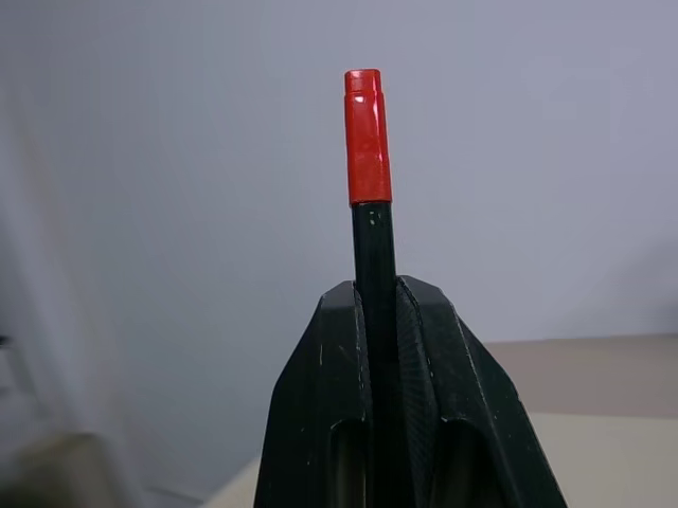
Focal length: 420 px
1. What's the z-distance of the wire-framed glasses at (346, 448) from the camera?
I can't find the wire-framed glasses in this picture.
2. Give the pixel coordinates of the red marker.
(367, 137)
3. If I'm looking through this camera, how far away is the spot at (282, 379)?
6.8 centimeters.
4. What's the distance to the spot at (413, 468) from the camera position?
6.4 centimeters.
